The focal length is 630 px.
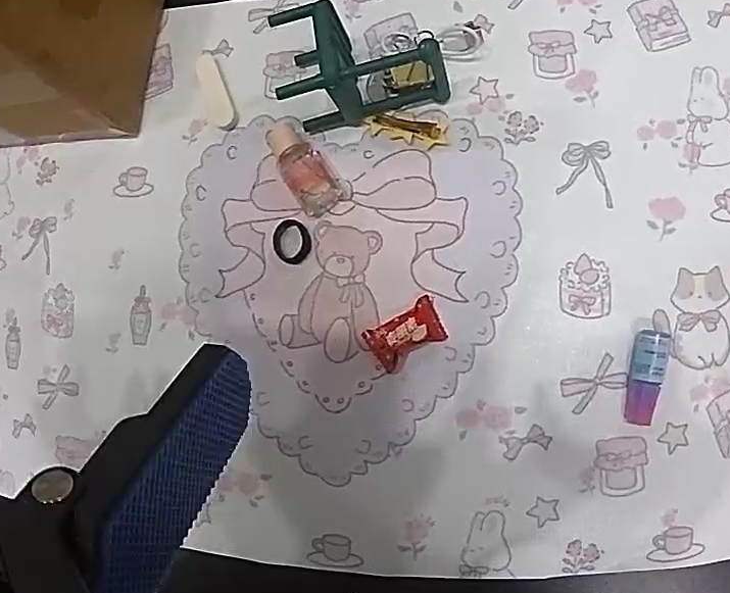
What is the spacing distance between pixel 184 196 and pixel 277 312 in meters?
0.108

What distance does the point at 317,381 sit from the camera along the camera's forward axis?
0.394 metres

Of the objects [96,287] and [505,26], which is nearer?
[505,26]

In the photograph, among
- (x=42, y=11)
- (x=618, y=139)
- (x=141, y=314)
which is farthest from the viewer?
(x=141, y=314)

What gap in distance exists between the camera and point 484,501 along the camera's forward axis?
1.196 ft

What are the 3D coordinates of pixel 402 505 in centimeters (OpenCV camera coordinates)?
(1.8, 13.0, 37.5)

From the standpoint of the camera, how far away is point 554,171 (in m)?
0.375

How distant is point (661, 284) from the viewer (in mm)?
354

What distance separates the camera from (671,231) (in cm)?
35.5

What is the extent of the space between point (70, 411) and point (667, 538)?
414mm

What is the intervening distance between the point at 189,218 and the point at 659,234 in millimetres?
312

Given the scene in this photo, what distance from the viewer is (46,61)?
0.333 meters

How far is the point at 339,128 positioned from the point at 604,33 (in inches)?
7.61

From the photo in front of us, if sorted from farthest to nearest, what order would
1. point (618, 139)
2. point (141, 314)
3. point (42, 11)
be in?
1. point (141, 314)
2. point (618, 139)
3. point (42, 11)

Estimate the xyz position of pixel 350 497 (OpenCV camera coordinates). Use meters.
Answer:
(-0.013, 0.126, 0.382)

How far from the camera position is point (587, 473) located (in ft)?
1.157

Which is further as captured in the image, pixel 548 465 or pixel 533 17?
pixel 533 17

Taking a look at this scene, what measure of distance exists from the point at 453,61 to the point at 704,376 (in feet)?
0.863

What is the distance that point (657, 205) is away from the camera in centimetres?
35.9

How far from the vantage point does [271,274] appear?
0.409 meters

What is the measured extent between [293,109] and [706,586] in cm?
41.8

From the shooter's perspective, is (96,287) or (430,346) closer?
(430,346)

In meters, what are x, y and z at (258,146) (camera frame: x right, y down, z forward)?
(-0.075, -0.100, 0.422)
